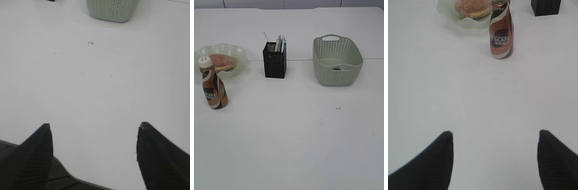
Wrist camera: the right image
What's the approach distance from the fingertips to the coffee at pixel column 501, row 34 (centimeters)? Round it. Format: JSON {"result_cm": 37}
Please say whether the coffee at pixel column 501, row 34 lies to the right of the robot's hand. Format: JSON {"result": true}
